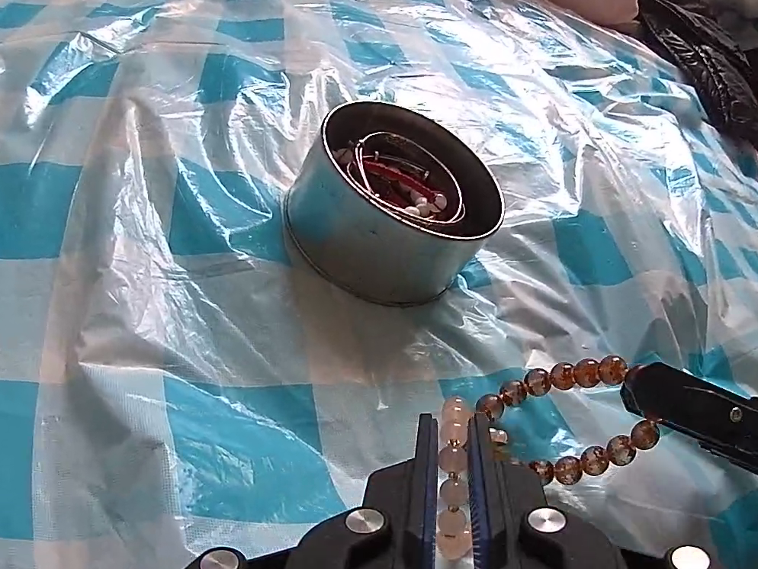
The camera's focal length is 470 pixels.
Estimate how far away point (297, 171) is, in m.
0.23
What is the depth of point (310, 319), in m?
0.19
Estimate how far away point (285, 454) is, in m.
0.14
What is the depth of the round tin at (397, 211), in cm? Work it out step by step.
Real size ~ 8.6 cm
Edges: (308, 152), (470, 260)
Size in the image = sqrt((470 - 308)**2 + (260 - 152)**2) = 195 px
Depth = focal length * real size / size in the image = 470 * 8.6 / 195 = 20.7 cm
